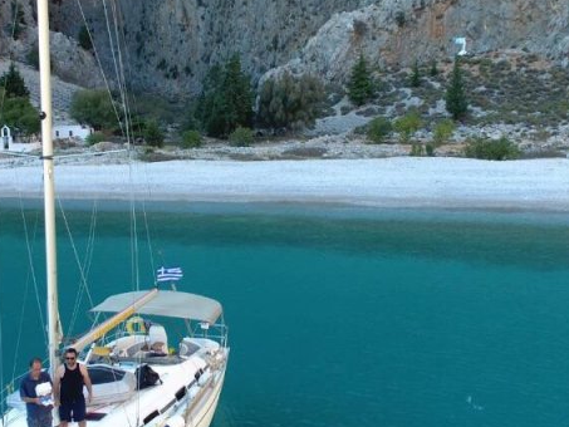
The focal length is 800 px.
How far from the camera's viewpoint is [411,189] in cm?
3904

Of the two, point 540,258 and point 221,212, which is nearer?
point 540,258

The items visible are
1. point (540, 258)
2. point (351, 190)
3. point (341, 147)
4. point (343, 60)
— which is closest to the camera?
point (540, 258)

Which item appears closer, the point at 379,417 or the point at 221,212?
the point at 379,417

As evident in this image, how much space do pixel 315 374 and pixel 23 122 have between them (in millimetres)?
47176

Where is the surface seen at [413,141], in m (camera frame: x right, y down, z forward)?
(8.24, -4.63, 51.63)

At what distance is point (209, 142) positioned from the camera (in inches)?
2306

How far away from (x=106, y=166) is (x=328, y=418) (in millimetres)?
34475

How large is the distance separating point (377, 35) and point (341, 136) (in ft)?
51.1

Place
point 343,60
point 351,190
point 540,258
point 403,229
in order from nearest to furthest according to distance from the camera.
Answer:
point 540,258 < point 403,229 < point 351,190 < point 343,60

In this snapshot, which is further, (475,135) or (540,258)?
(475,135)

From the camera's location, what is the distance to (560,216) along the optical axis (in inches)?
1380

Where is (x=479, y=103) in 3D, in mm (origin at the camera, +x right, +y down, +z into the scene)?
(13523, -7668, 56455)

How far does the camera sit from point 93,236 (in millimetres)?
33420

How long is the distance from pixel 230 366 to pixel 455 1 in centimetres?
5382

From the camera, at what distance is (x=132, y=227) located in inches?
1348

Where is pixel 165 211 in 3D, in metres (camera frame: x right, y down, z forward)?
(-5.81, -0.09, 38.51)

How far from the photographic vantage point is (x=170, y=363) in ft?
44.2

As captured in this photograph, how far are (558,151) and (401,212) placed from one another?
14.5 meters

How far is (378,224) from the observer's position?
34.6 m

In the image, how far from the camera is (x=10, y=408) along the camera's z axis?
12.1 metres

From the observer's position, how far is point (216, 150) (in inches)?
2085

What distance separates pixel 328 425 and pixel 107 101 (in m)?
54.3
